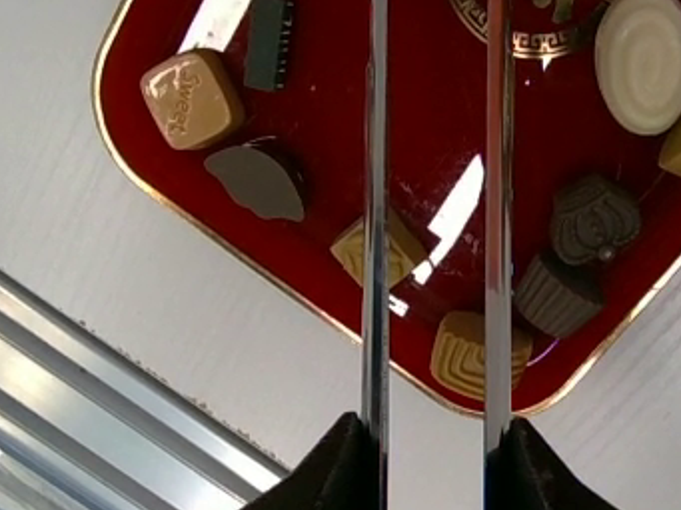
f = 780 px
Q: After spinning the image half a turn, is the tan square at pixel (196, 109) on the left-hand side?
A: No.
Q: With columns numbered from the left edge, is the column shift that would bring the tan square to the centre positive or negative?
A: Positive.
